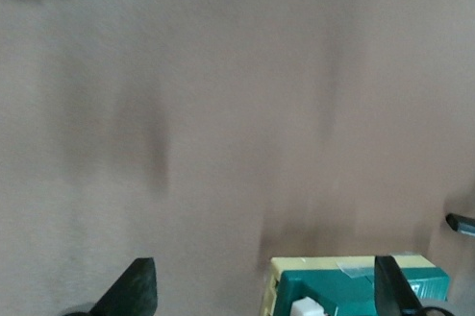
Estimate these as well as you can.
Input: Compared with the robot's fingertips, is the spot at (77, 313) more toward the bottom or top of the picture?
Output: Bottom.
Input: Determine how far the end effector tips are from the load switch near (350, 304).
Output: 6.1 cm.
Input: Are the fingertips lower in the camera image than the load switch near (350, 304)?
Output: No.
